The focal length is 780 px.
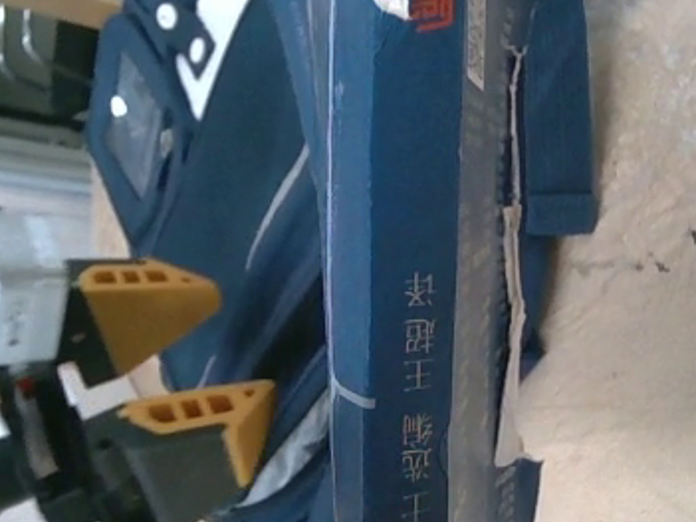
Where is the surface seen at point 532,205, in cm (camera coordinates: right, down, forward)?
(6.6, -2.0, 27.6)

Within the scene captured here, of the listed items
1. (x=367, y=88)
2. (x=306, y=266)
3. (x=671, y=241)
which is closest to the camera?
(x=367, y=88)

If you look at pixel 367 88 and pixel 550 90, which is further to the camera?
pixel 550 90

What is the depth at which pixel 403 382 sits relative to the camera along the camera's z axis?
67 millimetres

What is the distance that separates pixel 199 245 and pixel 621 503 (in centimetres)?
26.5

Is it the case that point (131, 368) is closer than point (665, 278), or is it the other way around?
point (665, 278)

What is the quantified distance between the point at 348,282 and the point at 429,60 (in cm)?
1.9

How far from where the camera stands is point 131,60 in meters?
0.537

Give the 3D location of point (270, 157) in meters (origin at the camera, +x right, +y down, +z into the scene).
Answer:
(-0.036, -0.048, 0.372)

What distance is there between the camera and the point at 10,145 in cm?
91.6

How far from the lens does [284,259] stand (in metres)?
0.350

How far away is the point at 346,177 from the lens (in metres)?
0.066

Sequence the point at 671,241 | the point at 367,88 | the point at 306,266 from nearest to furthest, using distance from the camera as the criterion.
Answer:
the point at 367,88, the point at 671,241, the point at 306,266

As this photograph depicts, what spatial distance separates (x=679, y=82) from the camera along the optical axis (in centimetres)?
25.7

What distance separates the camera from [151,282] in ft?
1.206

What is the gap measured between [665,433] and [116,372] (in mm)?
251

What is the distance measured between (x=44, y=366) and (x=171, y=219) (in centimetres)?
17.2

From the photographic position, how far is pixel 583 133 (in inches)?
10.87

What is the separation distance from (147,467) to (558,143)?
0.612 feet

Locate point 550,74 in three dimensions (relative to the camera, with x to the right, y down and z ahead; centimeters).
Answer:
(7.1, -6.5, 27.3)

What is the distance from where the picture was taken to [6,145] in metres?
0.913

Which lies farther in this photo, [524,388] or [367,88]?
[524,388]

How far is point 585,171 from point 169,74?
0.989ft
